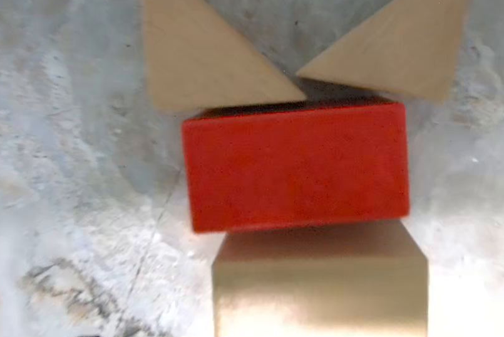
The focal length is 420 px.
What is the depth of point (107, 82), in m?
0.136
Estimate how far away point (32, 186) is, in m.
0.139
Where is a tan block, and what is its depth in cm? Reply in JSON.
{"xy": [318, 294], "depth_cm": 11.7}
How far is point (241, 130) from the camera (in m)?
0.111
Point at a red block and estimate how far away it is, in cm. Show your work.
Pixel: (295, 162)
Edges: (186, 173), (407, 157)
Size in pixels = √((407 - 186)² + (173 - 157)²) = 222 px
Physical size ≈ 5.9 cm
Distance = focal length × physical size / size in pixels = 420 × 5.9 / 222 = 11.2 cm
